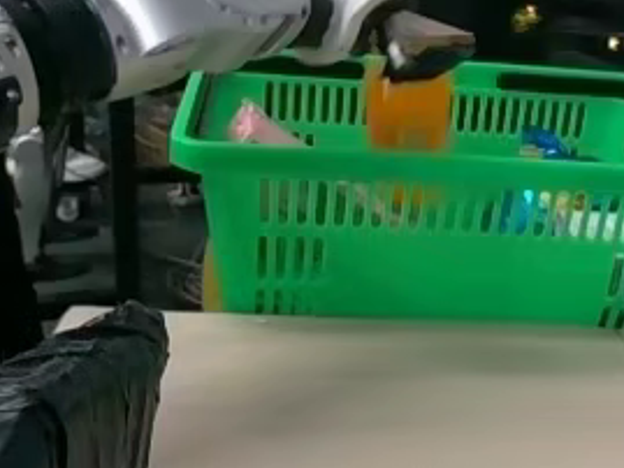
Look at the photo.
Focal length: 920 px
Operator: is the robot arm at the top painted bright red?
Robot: No, it's silver/white and black.
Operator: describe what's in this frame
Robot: A silver and black robot arm reaches over a green plastic basket with a blurry orange item at its gripper and a few colourful items inside, with a pale tabletop in front and a black-wrapped object at lower left.
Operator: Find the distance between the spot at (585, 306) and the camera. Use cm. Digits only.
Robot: 63.1
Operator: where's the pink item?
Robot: In the basket, on the left side.
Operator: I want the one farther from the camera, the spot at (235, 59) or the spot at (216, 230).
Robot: spot at (216, 230)
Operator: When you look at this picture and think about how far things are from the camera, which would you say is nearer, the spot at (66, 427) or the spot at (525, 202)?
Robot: spot at (66, 427)
